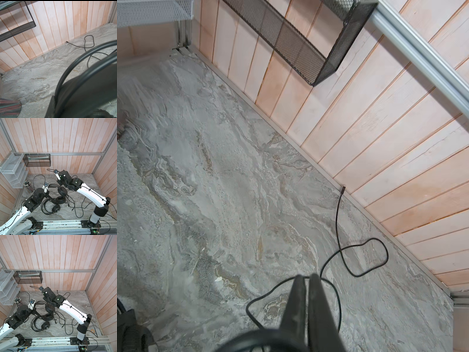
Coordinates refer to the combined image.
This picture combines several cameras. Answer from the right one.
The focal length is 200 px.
Seen from the camera, of pixel (360, 55) and pixel (401, 269) the further one is pixel (401, 269).
The range from the camera to pixel (250, 39) is 538 millimeters.
The range from the camera to pixel (403, 143) is 471 millimeters.
The real-world distance between pixel (375, 222) and pixel (360, 55) is approximately 461 millimeters.
The real-world distance between pixel (185, 65) and pixel (250, 39) is approximately 203 millimeters.
The segment joining pixel (403, 143) and pixel (401, 269) has a length of 360 millimeters.
